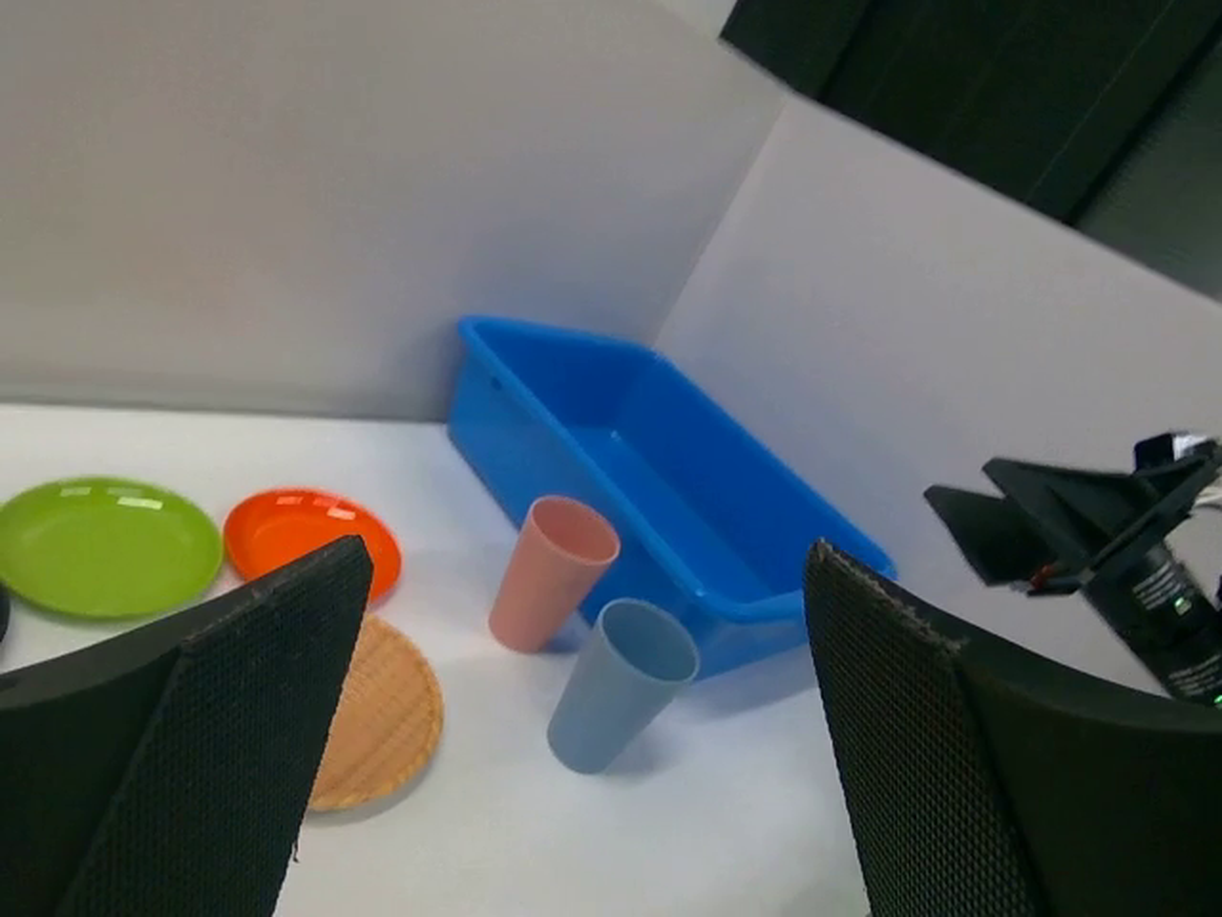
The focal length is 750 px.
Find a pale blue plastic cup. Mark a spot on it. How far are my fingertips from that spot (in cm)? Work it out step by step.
Where the fingertips would meet: pixel (580, 549), depth: about 14.9 cm
Pale blue plastic cup: pixel (638, 640), depth: about 61.3 cm
Forward = object depth - fingertip depth = 61.3 - 14.9 = 46.4 cm
Right of the fingertips: about 2.9 cm
Down from the fingertips: about 12.6 cm
Distance = sqrt(forward^2 + right^2 + down^2) = sqrt(46.4^2 + 2.9^2 + 12.6^2) = 48.2 cm
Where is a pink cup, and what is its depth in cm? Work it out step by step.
Position in the image: (569, 526)
Edges: (515, 648), (586, 506)
Size in pixels = sqrt((586 - 515)^2 + (648 - 506)^2) = 159 px
True size: about 14.3 cm
Depth = focal length * true size / size in pixels = 750 * 14.3 / 159 = 67.5 cm
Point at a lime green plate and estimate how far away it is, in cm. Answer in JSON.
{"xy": [90, 545], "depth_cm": 54.9}
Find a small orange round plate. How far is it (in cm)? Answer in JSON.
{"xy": [273, 526], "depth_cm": 65.6}
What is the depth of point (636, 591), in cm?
69.7
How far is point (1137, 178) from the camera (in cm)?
134.1
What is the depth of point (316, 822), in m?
0.468
